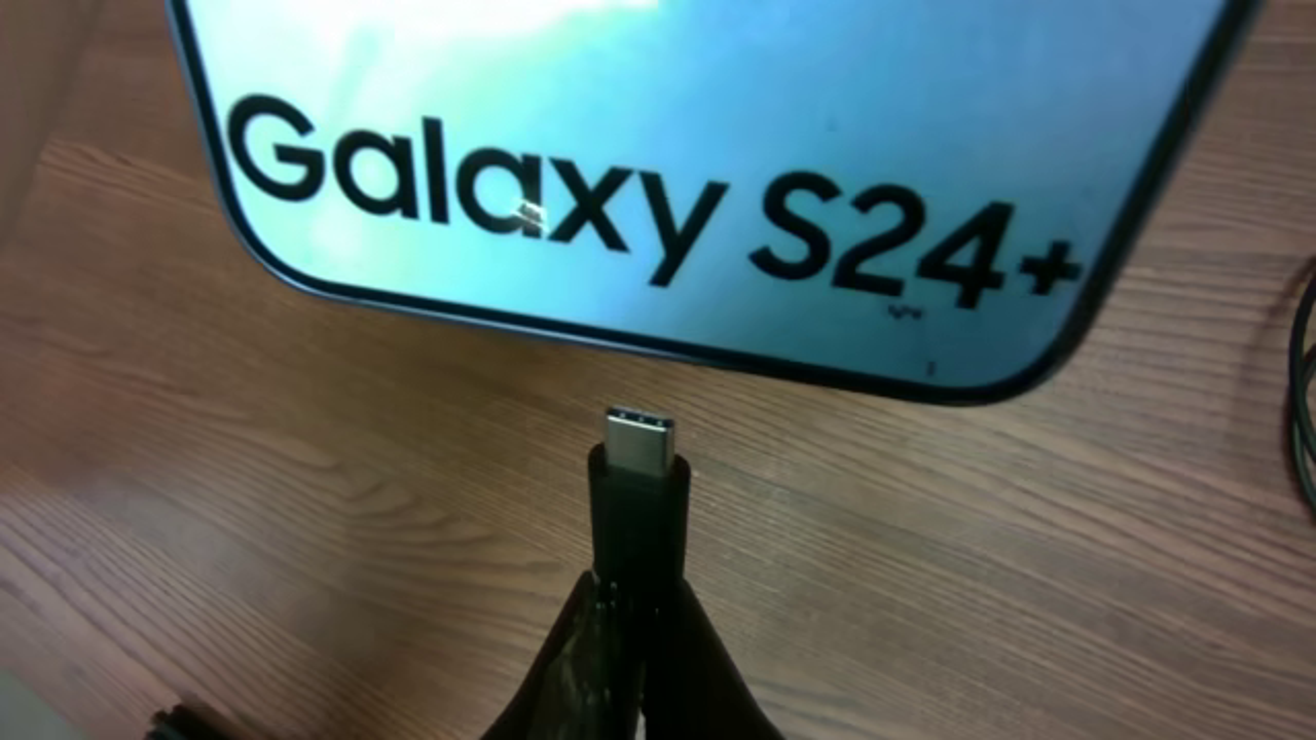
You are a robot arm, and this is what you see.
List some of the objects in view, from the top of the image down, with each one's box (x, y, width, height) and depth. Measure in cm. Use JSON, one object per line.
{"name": "black cable", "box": [1287, 275, 29, 241], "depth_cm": 30.3}
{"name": "black plastic part", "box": [588, 444, 103, 162], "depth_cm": 8.5}

